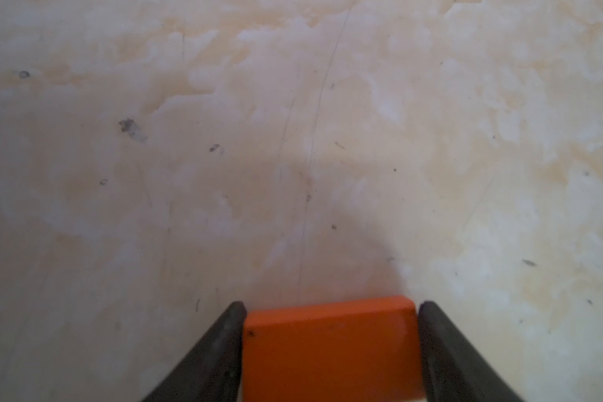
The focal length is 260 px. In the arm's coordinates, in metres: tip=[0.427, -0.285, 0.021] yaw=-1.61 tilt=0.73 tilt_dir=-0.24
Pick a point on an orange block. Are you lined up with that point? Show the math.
Orange block: at (331, 354)
Where the gripper would land if it went straight down: (331, 317)
Gap right in the image: about -0.001 m
Gap up in the image: about -0.009 m
Image right, in the arm's axes = (cos(yaw), sin(yaw)) = (cos(-1.61), sin(-1.61)) = (-0.039, -0.999)
Image up, in the arm's axes = (-sin(yaw), cos(yaw)) = (0.999, -0.039)
Move = gap right * image right + gap up * image up = -0.001 * (-0.039, -0.999) + (-0.009) * (0.999, -0.039) = (-0.009, 0.001) m
Target = tip + move = (0.427, -0.285) + (-0.009, 0.001) = (0.418, -0.284) m
Length of the move = sqrt((-0.009)^2 + 0.001^2) = 0.009 m
Lined up (within 0.02 m)? 0.009 < 0.02, so yes
